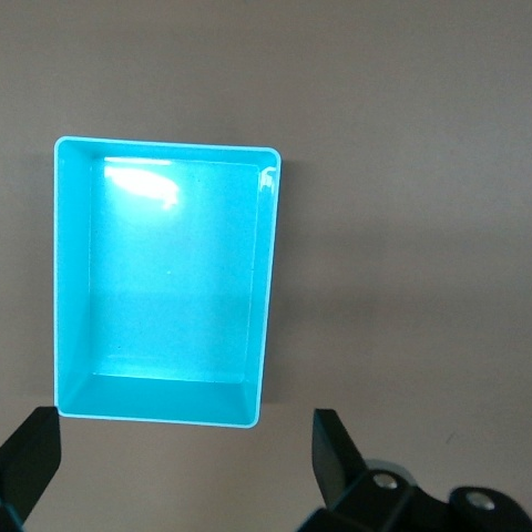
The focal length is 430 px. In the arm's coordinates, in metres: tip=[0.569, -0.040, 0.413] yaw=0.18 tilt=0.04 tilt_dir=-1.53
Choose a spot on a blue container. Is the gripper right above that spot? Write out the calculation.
Blue container: pixel (163, 226)
Going straight down, the gripper lands at: (207, 276)
Error right in the picture ≈ -0.057 m
Error up in the picture ≈ 0.068 m
Picture right, in the arm's axes = (cos(yaw), sin(yaw)) = (cos(0.18), sin(0.18)) = (0.984, 0.179)
Picture up, in the arm's axes = (-sin(yaw), cos(yaw)) = (-0.179, 0.984)
Move = error right · picture right + error up · picture up = -0.057 · (0.984, 0.179) + 0.068 · (-0.179, 0.984) = (-0.068, 0.057) m
Target = tip + move = (0.569, -0.040) + (-0.068, 0.057) = (0.501, 0.017) m
Length of the move = √((-0.068)² + 0.057²) = 0.089 m
Lined up (within 0.02 m)? 0.089 ≥ 0.02, so no
